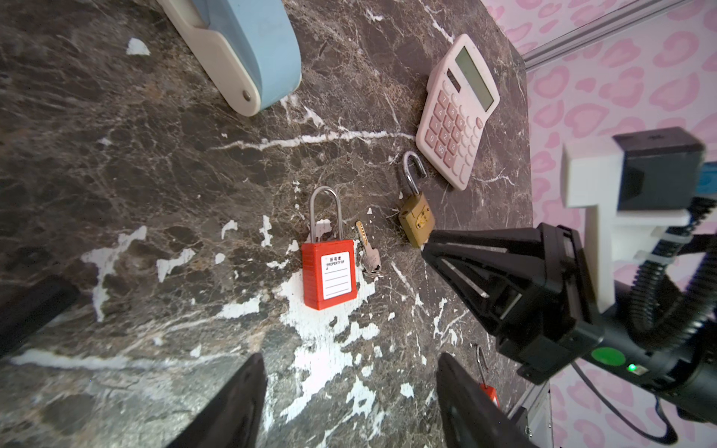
### Rebuilding this photo as paper cutout layers, should the pink calculator be placed in front of the red padlock located at [329, 265]?
no

### If the two objects were slid sideways until they lined up along the camera's line of sight, which would block the other from view, the red padlock located at [329, 265] or the pink calculator?
the red padlock

### Which of the pink calculator or the brass padlock located at [416, 218] sits with a smaller gap to the image's lower border?
the brass padlock

### Which side of the pink calculator, right or left, should a spoon go if it must sit between the pink calculator and the red padlock located at [329, 265] in the picture?
left

### To move the pink calculator onto the spot of the red padlock located at [329, 265] by the shortest path, which way does it go in the image, right or left?
left

